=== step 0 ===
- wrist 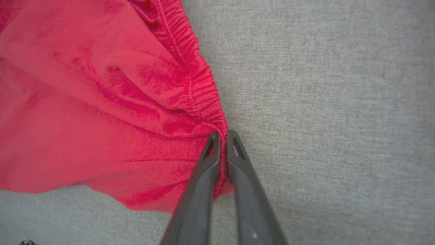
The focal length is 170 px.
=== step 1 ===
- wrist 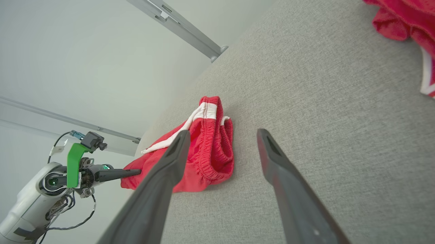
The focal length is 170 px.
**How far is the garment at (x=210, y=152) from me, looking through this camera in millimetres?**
209 mm

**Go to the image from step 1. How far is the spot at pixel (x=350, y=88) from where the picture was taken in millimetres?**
153 mm

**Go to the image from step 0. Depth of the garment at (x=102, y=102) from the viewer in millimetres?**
132 mm

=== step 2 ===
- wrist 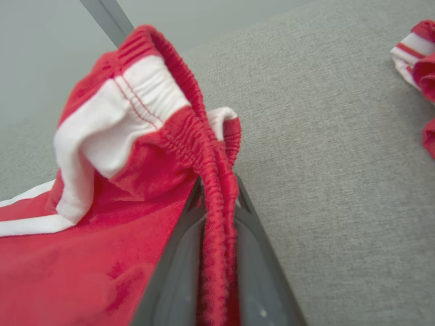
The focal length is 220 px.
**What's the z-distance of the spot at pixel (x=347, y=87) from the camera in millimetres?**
172 mm

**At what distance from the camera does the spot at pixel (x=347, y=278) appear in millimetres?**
117 mm

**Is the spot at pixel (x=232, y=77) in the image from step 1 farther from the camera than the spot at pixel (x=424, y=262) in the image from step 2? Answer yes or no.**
yes

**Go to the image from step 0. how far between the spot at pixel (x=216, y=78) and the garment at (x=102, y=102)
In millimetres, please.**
93 mm

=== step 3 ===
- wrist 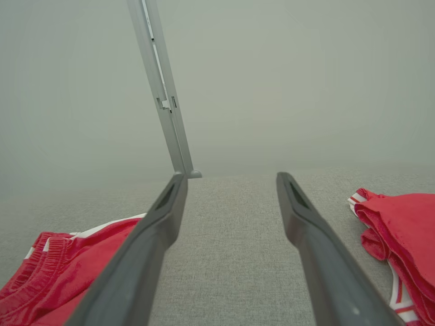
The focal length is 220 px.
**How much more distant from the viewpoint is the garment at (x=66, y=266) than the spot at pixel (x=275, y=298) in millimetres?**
38 mm

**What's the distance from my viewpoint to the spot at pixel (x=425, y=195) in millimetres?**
266 mm

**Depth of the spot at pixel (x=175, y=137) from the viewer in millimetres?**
760 mm

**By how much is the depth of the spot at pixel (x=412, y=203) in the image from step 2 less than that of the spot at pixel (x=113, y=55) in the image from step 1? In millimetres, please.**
611 mm

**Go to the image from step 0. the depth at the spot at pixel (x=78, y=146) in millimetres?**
138 mm

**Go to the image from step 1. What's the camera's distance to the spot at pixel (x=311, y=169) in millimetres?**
157 mm

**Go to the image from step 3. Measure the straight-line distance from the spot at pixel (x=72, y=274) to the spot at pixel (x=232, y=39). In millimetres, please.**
620 mm

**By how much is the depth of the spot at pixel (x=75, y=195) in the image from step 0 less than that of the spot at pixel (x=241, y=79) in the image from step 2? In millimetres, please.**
78 mm

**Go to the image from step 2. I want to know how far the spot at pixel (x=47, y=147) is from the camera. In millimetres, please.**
279 mm

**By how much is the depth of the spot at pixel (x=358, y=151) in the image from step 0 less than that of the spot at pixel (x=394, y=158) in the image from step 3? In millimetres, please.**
580 mm

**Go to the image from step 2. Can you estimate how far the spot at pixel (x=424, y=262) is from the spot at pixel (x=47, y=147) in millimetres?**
374 mm

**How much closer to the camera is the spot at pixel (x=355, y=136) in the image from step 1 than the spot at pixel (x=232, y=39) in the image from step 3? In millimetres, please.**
466 mm

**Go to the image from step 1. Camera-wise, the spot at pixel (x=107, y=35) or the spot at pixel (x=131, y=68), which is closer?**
the spot at pixel (x=107, y=35)

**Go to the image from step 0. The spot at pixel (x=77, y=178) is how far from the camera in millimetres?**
134 mm

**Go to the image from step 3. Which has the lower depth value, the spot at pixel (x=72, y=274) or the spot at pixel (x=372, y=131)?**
the spot at pixel (x=72, y=274)

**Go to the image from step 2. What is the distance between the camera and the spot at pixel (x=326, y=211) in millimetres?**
135 mm

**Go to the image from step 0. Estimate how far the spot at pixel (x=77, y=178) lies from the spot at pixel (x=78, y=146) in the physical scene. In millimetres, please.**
26 mm

